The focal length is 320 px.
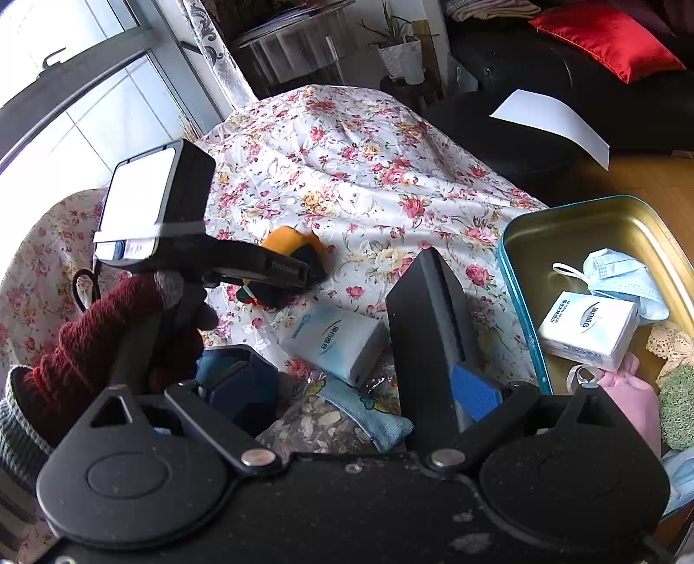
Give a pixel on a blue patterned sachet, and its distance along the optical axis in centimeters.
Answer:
(369, 411), 18.4 centimeters

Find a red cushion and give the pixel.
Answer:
(607, 34)

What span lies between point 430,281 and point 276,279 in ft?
0.325

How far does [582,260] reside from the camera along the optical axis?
0.807 feet

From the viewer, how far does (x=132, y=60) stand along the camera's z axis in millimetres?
715

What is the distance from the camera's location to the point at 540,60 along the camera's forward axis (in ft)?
1.844

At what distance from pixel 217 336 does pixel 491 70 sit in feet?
2.611

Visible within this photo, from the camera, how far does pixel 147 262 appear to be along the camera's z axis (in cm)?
13.9

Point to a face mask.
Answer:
(625, 277)

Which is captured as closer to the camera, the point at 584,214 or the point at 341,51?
the point at 584,214

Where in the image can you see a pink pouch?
(628, 390)

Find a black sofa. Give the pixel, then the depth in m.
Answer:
[541,65], 0.560 m

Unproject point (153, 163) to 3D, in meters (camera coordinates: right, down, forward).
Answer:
(-0.112, -0.068, 0.146)

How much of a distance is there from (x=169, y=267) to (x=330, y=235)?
0.188 metres

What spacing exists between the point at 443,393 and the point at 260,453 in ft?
0.421

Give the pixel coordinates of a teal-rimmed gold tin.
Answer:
(585,229)

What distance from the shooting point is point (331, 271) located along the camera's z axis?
306 mm

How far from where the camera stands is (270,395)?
0.784ft

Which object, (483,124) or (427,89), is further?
(427,89)

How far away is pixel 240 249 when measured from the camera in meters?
0.182

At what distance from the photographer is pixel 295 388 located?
9.83 inches

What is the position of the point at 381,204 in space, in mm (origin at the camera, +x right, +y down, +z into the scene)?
(29, -84, 324)

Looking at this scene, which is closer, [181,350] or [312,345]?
[181,350]
